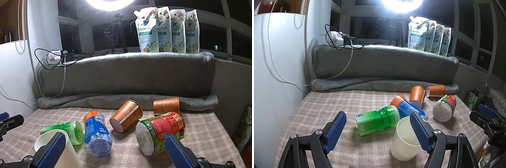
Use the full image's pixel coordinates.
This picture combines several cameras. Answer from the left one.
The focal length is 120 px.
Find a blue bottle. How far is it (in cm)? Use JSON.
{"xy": [97, 134], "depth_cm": 25.1}
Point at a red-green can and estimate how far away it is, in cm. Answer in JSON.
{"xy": [160, 132], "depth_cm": 21.5}
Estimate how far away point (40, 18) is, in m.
0.524
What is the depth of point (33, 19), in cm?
47.0
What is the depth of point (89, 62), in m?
0.463
